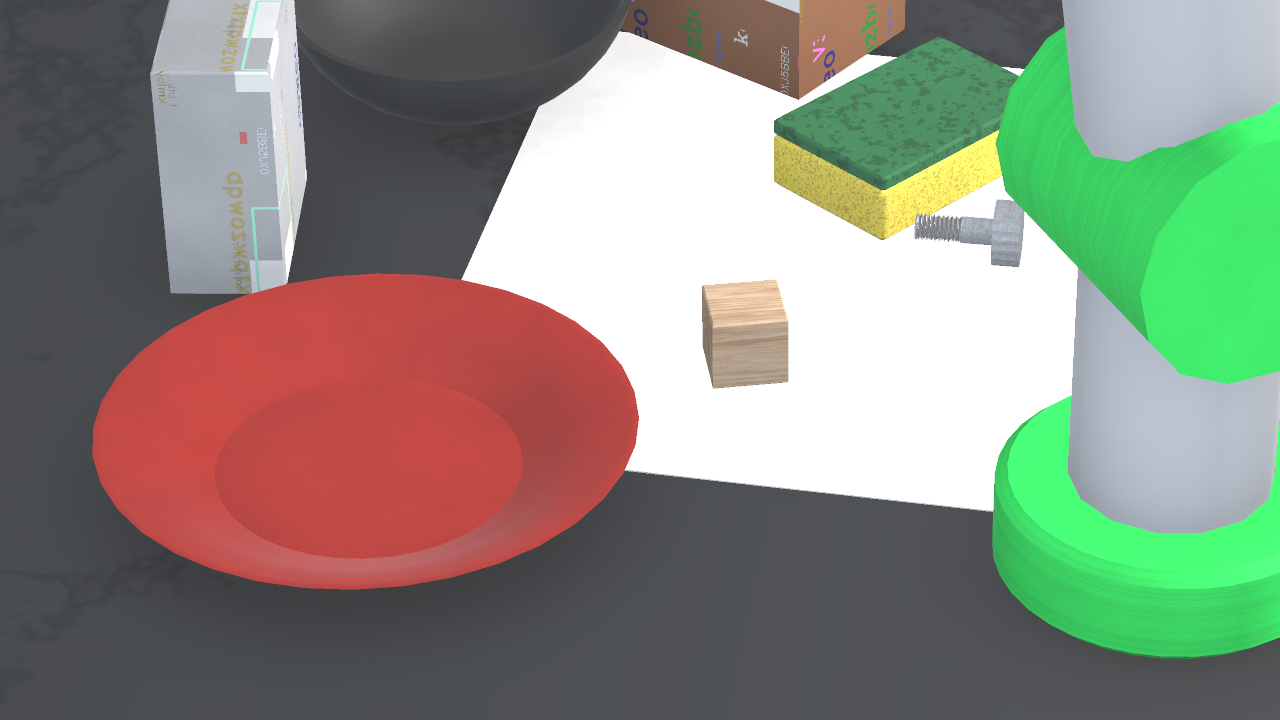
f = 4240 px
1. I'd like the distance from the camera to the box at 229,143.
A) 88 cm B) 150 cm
B) 150 cm
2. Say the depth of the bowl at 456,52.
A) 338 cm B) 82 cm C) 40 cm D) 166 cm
D) 166 cm
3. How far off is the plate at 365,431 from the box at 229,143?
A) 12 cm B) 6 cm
A) 12 cm
